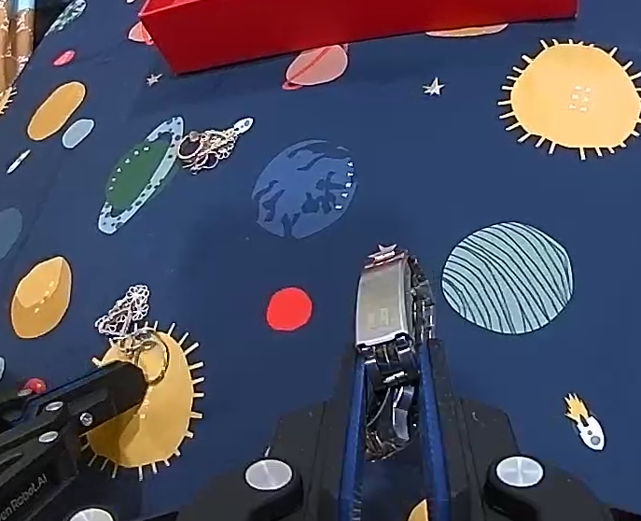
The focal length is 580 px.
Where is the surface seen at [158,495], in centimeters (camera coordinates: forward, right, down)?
(20.9, -6.5, 9.2)

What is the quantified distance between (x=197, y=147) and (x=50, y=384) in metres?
0.143

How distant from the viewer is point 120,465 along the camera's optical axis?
22.0 centimetres

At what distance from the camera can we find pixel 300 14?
287 millimetres

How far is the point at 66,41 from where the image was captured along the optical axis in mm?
432

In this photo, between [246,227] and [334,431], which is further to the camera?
[246,227]

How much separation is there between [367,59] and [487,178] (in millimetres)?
104

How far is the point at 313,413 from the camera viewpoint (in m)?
0.100

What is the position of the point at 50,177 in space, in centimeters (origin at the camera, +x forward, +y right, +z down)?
(33.2, -17.0, -4.9)

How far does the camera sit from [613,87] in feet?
0.765

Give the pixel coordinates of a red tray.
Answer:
(370, 3)

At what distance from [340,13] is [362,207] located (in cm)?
11.3

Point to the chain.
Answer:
(127, 312)

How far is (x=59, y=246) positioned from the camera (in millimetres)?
297

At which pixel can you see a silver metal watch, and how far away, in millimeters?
[385, 303], 123 millimeters

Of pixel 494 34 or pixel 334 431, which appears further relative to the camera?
pixel 494 34

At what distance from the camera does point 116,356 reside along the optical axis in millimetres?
248

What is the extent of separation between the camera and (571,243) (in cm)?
20.5

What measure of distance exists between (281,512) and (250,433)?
13.7 cm

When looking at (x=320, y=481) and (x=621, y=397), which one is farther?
(x=621, y=397)
